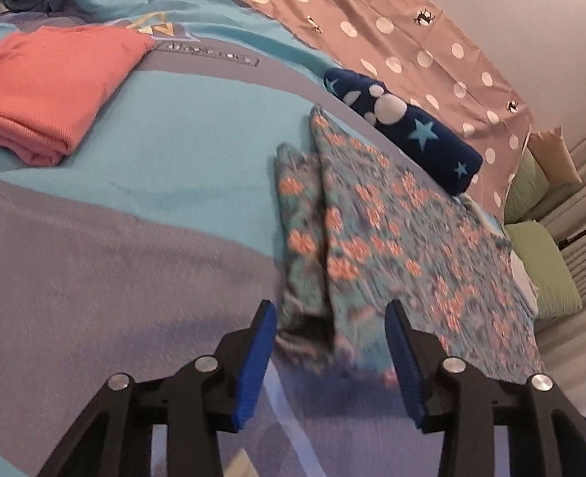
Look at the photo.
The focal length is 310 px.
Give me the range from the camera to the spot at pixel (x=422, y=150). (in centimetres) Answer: It's roughly 49.3cm from the lens.
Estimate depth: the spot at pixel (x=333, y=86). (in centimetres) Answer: 54.7cm, roughly.
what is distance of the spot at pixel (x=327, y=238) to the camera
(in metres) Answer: Its depth is about 0.193m.
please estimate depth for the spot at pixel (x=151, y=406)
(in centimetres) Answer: Close to 6.5cm.
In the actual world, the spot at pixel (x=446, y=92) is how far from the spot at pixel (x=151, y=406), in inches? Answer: It comes to 50.0in.
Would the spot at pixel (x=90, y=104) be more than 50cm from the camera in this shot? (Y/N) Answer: N
